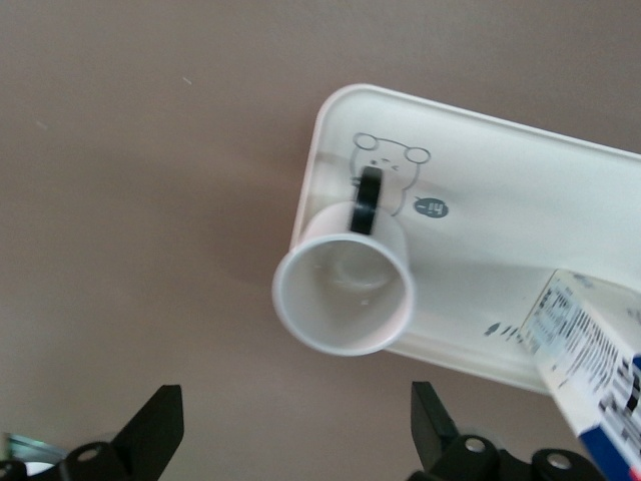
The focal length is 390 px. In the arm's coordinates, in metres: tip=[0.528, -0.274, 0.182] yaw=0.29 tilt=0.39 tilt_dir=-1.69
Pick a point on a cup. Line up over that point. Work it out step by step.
Cup: pixel (346, 286)
Where the gripper would land: (345, 224)
Offset right in the picture ≈ 0.002 m
Offset up in the picture ≈ -0.058 m
Picture right, in the arm's axes = (cos(yaw), sin(yaw)) = (cos(0.29), sin(0.29)) = (0.958, 0.286)
Picture up, in the arm's axes = (-sin(yaw), cos(yaw)) = (-0.286, 0.958)
Move = offset right * picture right + offset up * picture up = 0.002 * (0.958, 0.286) + (-0.058) * (-0.286, 0.958) = (0.019, -0.055) m
Target = tip + move = (0.528, -0.274) + (0.019, -0.055) = (0.547, -0.329) m
Length of the move = sqrt(0.019^2 + (-0.055)^2) = 0.058 m
Lined up before moving (within 0.02 m)? 0.058 >= 0.02, so no
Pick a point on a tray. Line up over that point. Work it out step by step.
Tray: pixel (501, 190)
Where the gripper would land: (345, 224)
Offset right in the picture ≈ 0.121 m
Offset up in the picture ≈ 0.034 m
Picture right, in the arm's axes = (cos(yaw), sin(yaw)) = (cos(0.29), sin(0.29)) = (0.958, 0.286)
Picture up, in the arm's axes = (-sin(yaw), cos(yaw)) = (-0.286, 0.958)
Move = offset right * picture right + offset up * picture up = 0.121 * (0.958, 0.286) + 0.034 * (-0.286, 0.958) = (0.106, 0.067) m
Target = tip + move = (0.528, -0.274) + (0.106, 0.067) = (0.634, -0.207) m
Length of the move = sqrt(0.106^2 + 0.067^2) = 0.125 m
Lined up before moving (within 0.02 m)? 0.125 >= 0.02, so no
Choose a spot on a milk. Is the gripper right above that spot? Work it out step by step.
Milk: pixel (591, 356)
Where the gripper would land: (345, 224)
Offset right in the picture ≈ 0.175 m
Offset up in the picture ≈ -0.056 m
Picture right, in the arm's axes = (cos(yaw), sin(yaw)) = (cos(0.29), sin(0.29)) = (0.958, 0.286)
Picture up, in the arm's axes = (-sin(yaw), cos(yaw)) = (-0.286, 0.958)
Move = offset right * picture right + offset up * picture up = 0.175 * (0.958, 0.286) + (-0.056) * (-0.286, 0.958) = (0.184, -0.004) m
Target = tip + move = (0.528, -0.274) + (0.184, -0.004) = (0.712, -0.278) m
Length of the move = sqrt(0.184^2 + (-0.004)^2) = 0.184 m
Lined up (within 0.02 m)? 0.184 >= 0.02, so no
